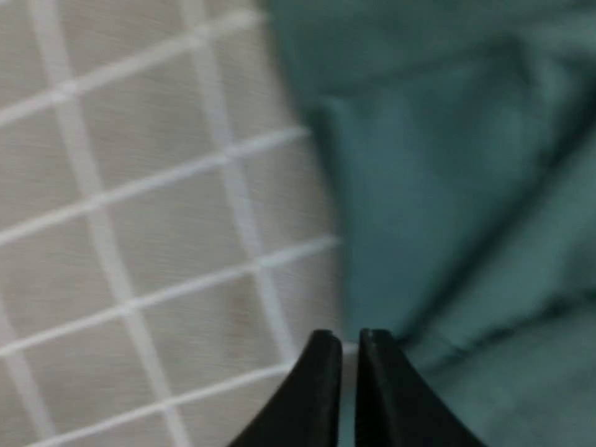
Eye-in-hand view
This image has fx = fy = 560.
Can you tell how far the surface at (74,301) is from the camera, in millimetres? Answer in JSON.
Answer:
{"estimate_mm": 202}
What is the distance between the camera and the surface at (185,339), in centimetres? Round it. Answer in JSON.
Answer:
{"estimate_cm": 20}
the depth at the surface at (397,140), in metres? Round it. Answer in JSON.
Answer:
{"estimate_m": 0.17}
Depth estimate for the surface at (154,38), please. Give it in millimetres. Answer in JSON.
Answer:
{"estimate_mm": 182}
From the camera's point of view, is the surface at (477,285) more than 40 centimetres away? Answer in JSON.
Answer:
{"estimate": false}
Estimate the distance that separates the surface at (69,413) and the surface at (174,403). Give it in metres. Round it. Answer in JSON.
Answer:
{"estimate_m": 0.04}
